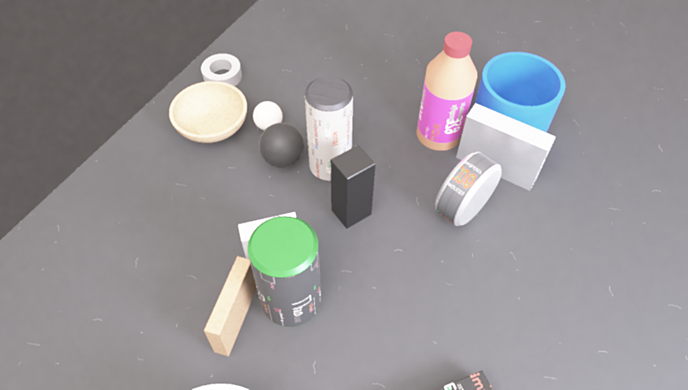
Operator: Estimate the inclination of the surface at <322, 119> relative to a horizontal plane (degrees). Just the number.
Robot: 90
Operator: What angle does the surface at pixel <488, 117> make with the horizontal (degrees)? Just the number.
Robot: 0
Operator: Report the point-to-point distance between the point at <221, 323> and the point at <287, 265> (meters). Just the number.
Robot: 0.097
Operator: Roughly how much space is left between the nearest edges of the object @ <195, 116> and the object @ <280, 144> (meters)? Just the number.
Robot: 0.035
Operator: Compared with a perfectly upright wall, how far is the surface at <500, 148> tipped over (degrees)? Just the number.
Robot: 0
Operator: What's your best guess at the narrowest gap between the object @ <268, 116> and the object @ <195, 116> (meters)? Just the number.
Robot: 0.009
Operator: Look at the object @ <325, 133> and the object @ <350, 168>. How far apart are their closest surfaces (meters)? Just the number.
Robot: 0.031
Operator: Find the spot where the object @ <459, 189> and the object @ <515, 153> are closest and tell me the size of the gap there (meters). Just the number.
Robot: 0.026
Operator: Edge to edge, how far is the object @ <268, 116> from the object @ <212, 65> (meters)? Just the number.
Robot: 0.074
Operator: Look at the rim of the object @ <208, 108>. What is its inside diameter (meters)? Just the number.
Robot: 0.091
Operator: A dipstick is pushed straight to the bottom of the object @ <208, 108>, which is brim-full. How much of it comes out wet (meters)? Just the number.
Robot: 0.031
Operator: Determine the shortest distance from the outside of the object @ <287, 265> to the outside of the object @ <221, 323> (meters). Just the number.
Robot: 0.008
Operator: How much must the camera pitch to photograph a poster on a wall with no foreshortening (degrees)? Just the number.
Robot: 55
